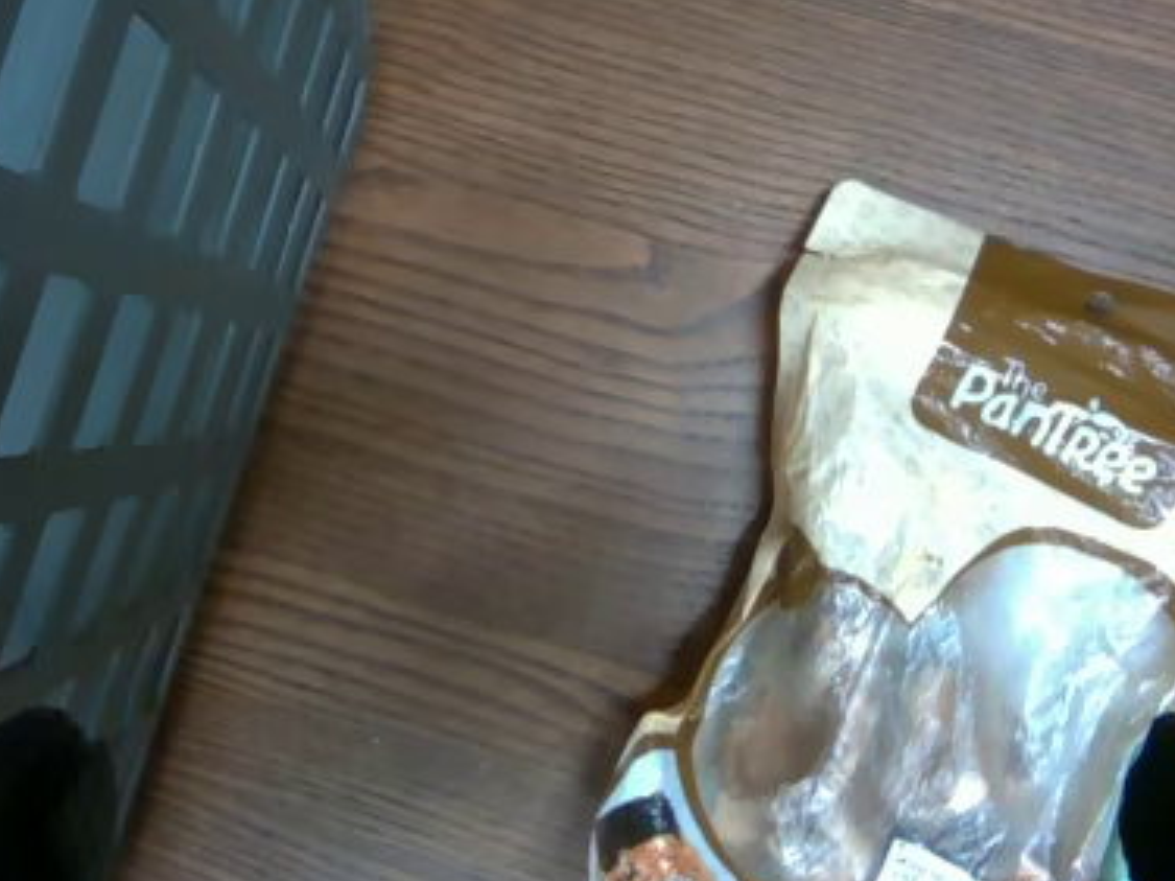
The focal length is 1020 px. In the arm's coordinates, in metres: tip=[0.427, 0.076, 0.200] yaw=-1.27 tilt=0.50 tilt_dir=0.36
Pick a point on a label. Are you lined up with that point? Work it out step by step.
Label: at (1076, 371)
Spot straight below the gripper: (601, 558)
Error right in the image ≈ 0.122 m
Error up in the image ≈ 0.053 m
Image right, in the arm's axes = (cos(yaw), sin(yaw)) = (cos(-1.27), sin(-1.27)) = (0.296, -0.955)
Image up, in the arm's axes = (-sin(yaw), cos(yaw)) = (0.955, 0.296)
Move = error right × image right + error up × image up = 0.122 × (0.296, -0.955) + 0.053 × (0.955, 0.296) = (0.087, -0.101) m
Target = tip + move = (0.427, 0.076) + (0.087, -0.101) = (0.514, -0.025) m
Length of the move = √(0.087² + (-0.101)²) = 0.133 m
Lined up (within 0.02 m)? 0.133 ≥ 0.02, so no
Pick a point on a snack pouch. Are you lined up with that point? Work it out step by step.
Snack pouch: at (1085, 459)
Spot straight below the gripper: (601, 558)
Error right in the image ≈ 0.124 m
Error up in the image ≈ 0.031 m
Image right, in the arm's axes = (cos(yaw), sin(yaw)) = (cos(-1.27), sin(-1.27)) = (0.296, -0.955)
Image up, in the arm's axes = (-sin(yaw), cos(yaw)) = (0.955, 0.296)
Move = error right × image right + error up × image up = 0.124 × (0.296, -0.955) + 0.031 × (0.955, 0.296) = (0.066, -0.109) m
Target = tip + move = (0.427, 0.076) + (0.066, -0.109) = (0.493, -0.033) m
Length of the move = √(0.066² + (-0.109)²) = 0.127 m
Lined up (within 0.02 m)? 0.127 ≥ 0.02, so no
